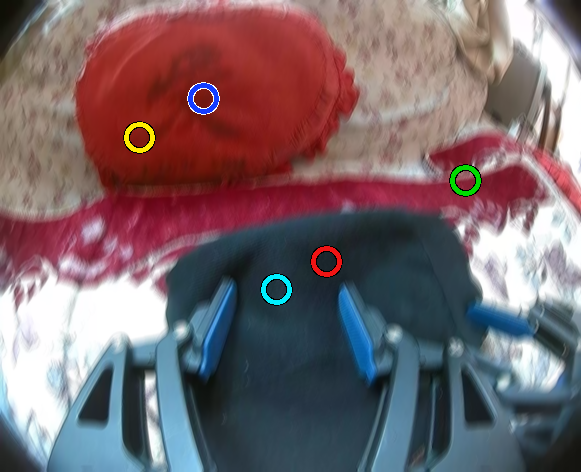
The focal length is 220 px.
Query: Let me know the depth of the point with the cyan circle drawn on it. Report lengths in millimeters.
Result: 109 millimeters.
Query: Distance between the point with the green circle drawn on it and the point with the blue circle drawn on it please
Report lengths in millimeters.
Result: Approximately 450 millimeters.
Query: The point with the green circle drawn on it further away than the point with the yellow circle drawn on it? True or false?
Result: True
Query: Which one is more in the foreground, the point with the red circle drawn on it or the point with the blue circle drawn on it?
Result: The point with the red circle drawn on it is nearer the lens.
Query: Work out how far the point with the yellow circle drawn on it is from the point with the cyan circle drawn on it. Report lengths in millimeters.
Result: Approximately 243 millimeters.
